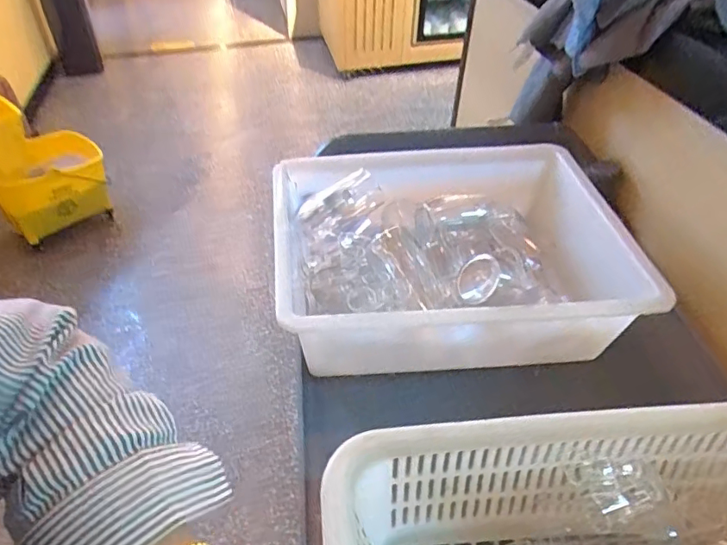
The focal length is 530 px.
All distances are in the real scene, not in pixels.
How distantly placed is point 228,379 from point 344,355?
119.9 centimetres

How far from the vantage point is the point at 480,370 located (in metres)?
0.636

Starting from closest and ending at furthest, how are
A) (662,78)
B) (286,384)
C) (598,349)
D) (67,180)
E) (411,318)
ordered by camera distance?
(411,318) → (598,349) → (662,78) → (286,384) → (67,180)

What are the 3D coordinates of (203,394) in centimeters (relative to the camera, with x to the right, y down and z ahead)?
(-50.4, 38.5, 162.7)

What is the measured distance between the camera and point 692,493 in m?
0.516

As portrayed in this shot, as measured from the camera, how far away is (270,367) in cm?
167.1

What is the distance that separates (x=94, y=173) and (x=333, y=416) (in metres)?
2.041

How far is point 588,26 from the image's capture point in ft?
2.538

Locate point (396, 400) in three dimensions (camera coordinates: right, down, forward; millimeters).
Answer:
(38, 152, 633)

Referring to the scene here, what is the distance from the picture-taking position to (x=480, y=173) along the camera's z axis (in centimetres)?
80.2

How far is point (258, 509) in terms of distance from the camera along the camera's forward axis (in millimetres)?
1313

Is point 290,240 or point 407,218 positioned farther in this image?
point 407,218

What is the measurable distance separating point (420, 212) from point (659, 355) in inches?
15.46

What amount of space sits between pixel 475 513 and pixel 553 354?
0.227 metres

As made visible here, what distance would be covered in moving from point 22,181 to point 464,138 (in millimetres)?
2152

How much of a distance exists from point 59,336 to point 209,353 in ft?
5.014

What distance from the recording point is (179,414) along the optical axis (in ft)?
5.095

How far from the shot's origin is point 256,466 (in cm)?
141.7

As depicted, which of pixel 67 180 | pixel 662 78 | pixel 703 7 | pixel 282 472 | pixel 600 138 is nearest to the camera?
pixel 703 7

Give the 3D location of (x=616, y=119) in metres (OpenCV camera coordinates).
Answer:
(0.400, -0.244, 0.884)

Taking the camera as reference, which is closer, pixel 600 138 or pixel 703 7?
pixel 703 7

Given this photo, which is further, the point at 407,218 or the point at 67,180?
the point at 67,180

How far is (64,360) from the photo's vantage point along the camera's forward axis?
27.9cm
